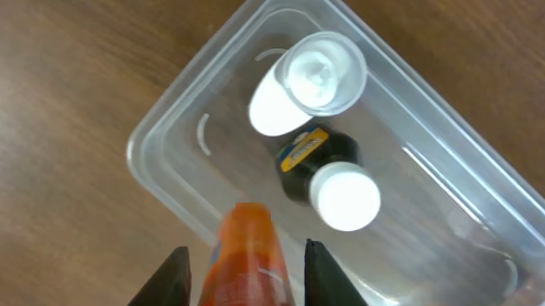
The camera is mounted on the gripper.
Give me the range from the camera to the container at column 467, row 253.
Its depth is about 289 millimeters.
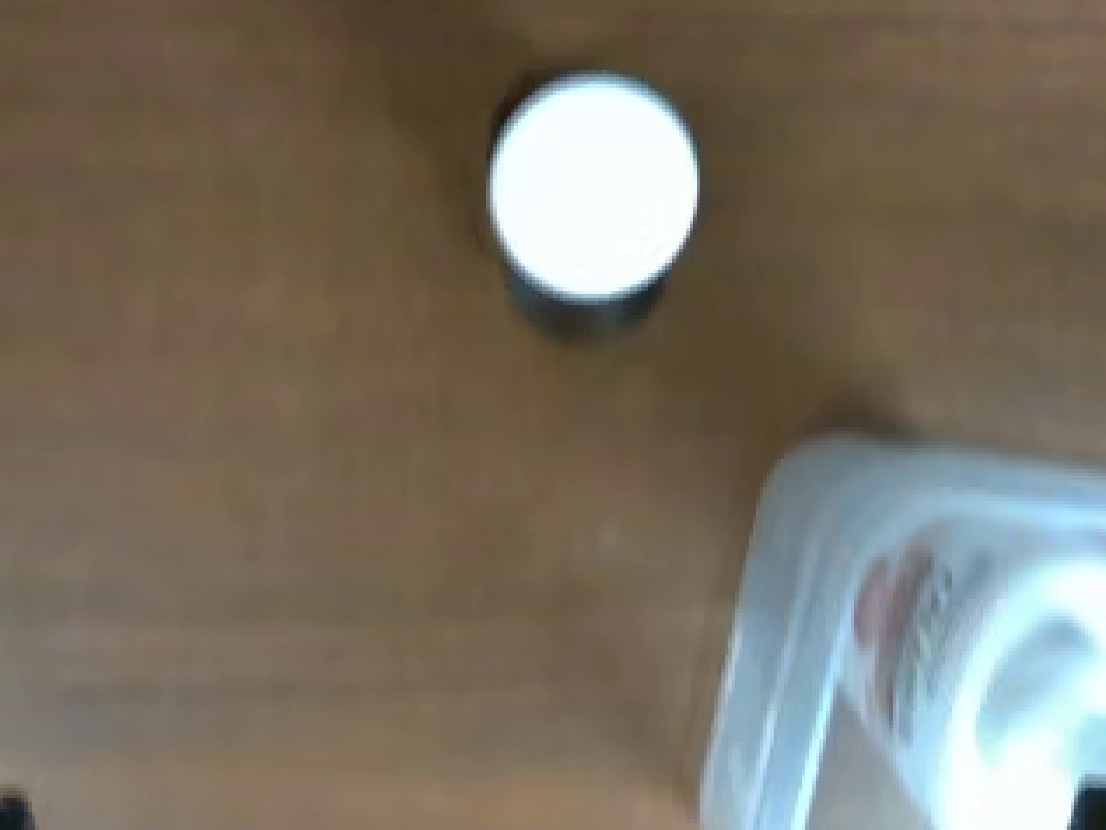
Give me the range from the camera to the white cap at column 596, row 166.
Its depth is about 160 millimeters.
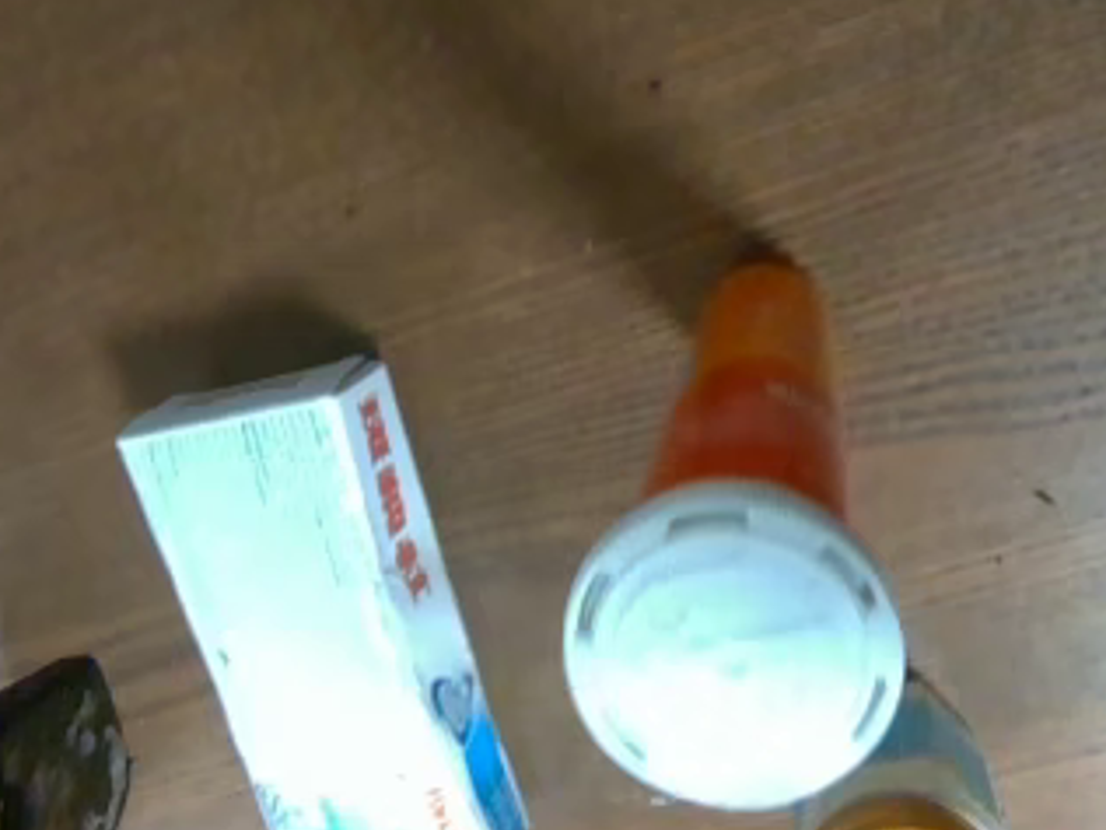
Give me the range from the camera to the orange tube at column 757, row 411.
Its depth is about 146 millimeters.
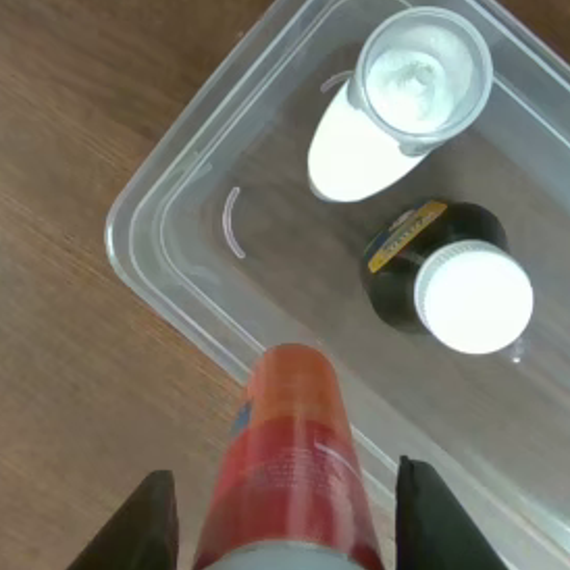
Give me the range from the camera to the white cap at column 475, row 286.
Its depth is about 183 millimeters.
